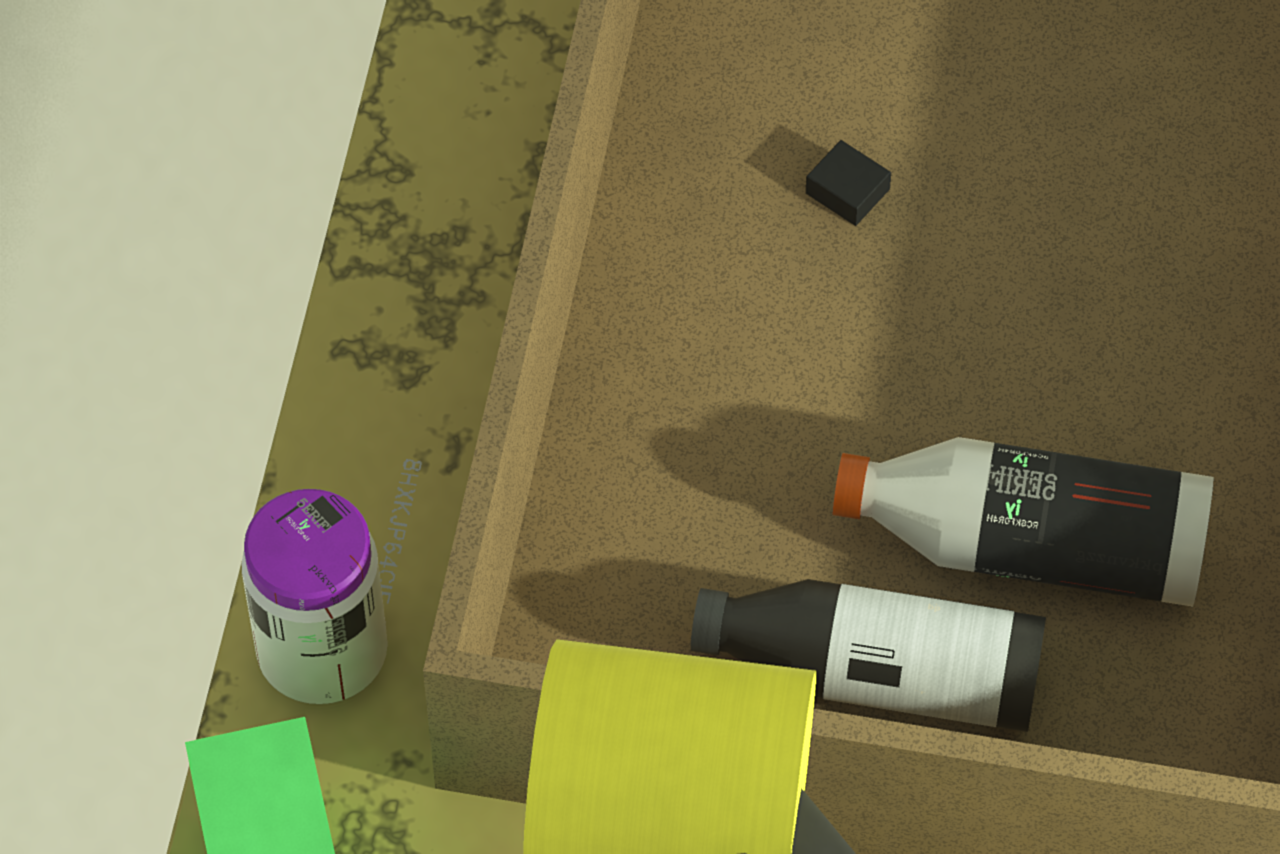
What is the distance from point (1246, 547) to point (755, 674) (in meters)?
0.553

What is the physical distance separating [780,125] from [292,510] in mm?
377

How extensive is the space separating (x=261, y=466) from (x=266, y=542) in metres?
0.915

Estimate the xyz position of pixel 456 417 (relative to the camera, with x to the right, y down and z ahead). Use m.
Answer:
(-0.090, -0.005, 2.134)

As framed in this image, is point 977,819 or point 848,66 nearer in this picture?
point 977,819

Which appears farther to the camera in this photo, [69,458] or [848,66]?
[69,458]

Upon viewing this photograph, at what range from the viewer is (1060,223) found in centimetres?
218.6

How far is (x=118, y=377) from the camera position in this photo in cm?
292.2

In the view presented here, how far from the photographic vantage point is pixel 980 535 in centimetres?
204.1

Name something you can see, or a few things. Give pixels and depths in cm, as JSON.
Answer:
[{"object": "bottle", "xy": [884, 648], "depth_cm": 200.8}]

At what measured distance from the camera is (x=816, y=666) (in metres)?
2.013

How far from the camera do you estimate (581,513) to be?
2103 millimetres

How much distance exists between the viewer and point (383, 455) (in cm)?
212.3

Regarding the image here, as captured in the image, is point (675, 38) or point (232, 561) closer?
point (675, 38)

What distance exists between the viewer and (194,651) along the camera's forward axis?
2.818 metres

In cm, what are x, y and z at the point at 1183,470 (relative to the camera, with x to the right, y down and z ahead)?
(26.3, 2.1, 211.4)

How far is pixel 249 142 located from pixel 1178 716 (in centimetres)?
115.1

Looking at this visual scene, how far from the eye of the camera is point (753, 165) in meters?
2.204
